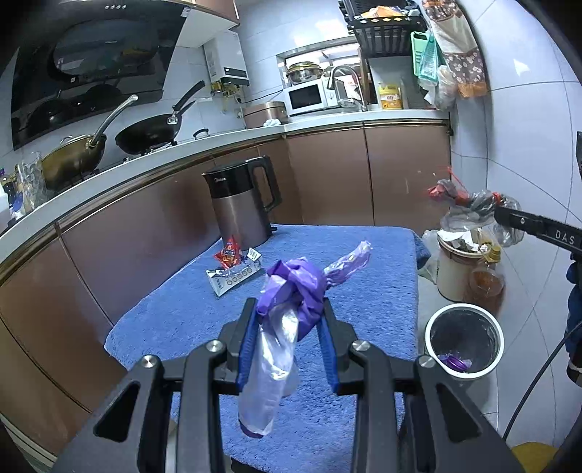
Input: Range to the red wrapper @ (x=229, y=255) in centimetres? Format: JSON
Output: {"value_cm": 52.9}
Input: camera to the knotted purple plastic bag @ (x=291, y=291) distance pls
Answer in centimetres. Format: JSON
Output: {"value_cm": 11.0}
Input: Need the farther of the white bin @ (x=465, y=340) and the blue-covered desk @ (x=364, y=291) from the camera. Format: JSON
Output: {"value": "white bin"}
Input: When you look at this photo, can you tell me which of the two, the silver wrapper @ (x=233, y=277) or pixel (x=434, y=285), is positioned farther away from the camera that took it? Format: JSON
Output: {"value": "pixel (x=434, y=285)"}
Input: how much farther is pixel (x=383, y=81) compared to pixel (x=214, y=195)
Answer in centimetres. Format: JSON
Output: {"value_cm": 57.0}
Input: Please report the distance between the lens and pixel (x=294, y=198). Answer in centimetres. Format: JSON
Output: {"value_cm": 130.1}
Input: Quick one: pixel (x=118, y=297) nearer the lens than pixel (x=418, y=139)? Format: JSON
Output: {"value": true}
